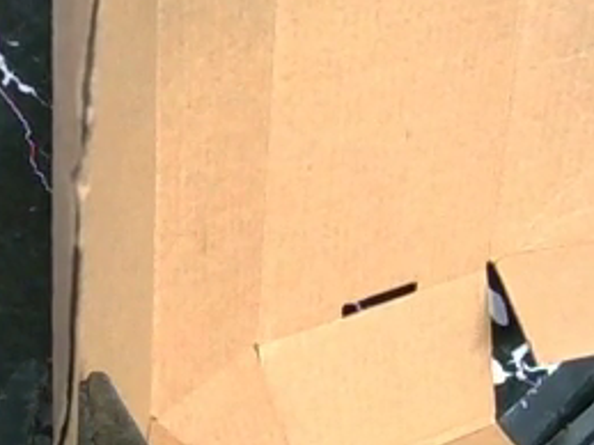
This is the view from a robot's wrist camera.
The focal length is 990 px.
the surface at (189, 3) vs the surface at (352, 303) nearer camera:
The surface at (189, 3).
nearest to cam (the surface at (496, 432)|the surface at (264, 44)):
The surface at (264, 44).
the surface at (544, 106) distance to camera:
0.325 m.
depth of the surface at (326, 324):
0.305 m.
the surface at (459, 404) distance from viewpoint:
0.343 m.
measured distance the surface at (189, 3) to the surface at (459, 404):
0.178 m.
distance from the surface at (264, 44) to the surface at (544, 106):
0.112 m.
